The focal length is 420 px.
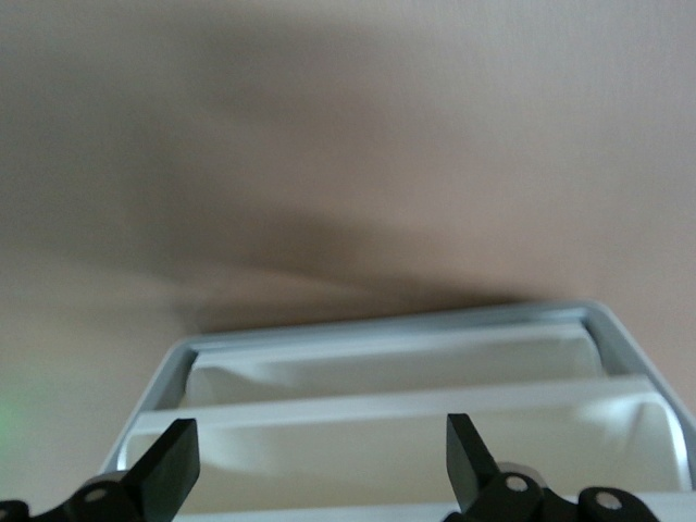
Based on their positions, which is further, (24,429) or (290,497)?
(24,429)

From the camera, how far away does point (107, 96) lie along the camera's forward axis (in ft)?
0.693

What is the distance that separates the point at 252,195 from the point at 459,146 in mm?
115

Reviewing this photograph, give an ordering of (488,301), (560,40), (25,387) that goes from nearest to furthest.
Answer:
(560,40) → (488,301) → (25,387)

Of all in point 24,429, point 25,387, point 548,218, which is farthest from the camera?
point 24,429

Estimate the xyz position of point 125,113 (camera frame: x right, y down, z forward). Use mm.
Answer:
(-116, -78, 215)

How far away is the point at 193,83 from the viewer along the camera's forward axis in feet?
0.674

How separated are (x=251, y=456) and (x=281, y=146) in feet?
0.532

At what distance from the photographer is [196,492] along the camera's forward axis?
221 millimetres

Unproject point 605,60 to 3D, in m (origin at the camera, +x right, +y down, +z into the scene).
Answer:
(0.115, -0.093, 0.189)

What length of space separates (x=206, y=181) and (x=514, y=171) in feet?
0.548

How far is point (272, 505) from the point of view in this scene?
0.225m

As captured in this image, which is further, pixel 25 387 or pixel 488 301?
pixel 25 387

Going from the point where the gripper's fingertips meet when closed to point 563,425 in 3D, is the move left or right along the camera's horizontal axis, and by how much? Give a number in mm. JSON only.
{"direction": "right", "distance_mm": 109}

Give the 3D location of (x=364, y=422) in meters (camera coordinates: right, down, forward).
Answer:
(0.006, 0.075, 0.202)

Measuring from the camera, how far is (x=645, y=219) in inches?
9.07

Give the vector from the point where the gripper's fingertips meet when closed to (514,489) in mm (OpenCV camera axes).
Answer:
(50, -8, -63)

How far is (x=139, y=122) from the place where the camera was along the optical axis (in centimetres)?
21.7

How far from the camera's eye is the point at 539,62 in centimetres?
19.1

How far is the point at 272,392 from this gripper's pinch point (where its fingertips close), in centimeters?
12.5

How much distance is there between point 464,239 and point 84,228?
9.04 inches

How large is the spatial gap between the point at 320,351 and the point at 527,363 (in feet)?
0.419

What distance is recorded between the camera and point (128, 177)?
9.25 inches

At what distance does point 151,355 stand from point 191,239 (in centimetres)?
11.4

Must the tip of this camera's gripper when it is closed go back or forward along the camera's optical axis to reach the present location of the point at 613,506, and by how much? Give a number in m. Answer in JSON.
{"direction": "back", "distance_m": 0.072}

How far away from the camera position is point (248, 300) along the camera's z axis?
279mm
